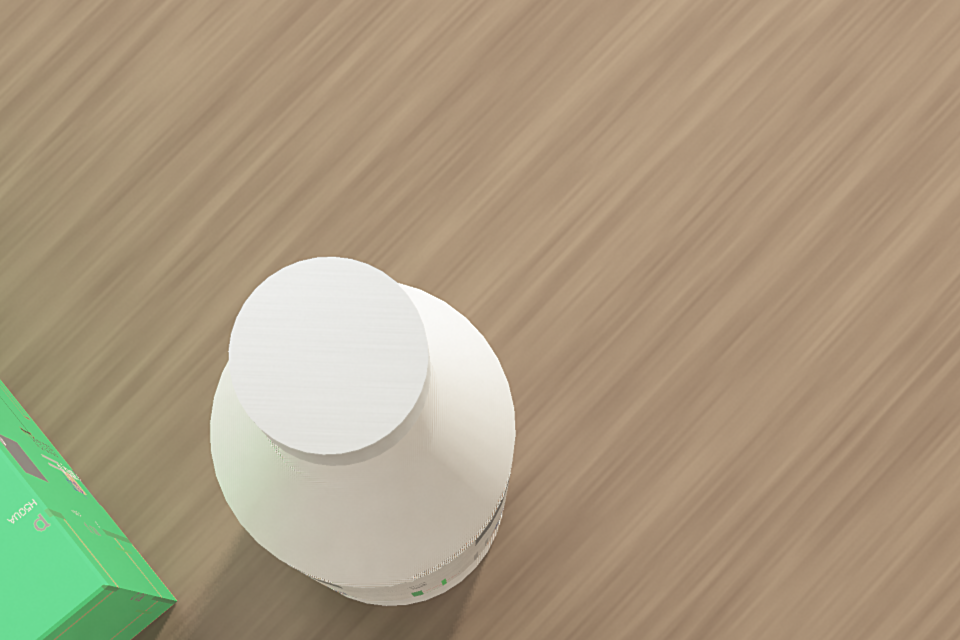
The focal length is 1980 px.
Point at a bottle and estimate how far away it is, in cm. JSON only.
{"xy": [363, 432], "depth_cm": 29.4}
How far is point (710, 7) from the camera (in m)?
0.548
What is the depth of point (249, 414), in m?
0.295
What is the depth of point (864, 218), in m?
0.537
